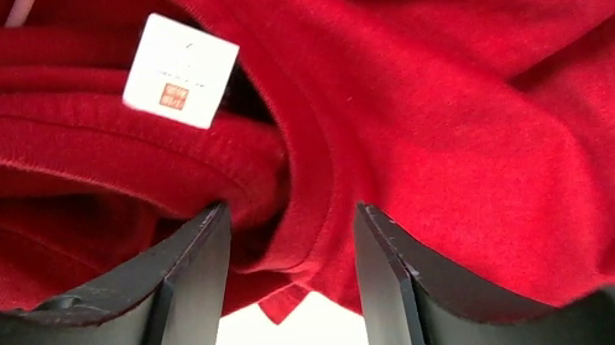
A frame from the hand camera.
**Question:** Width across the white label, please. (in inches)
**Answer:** 1.0

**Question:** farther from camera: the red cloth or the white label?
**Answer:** red cloth

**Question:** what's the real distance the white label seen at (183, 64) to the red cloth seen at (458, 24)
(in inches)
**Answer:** 3.8

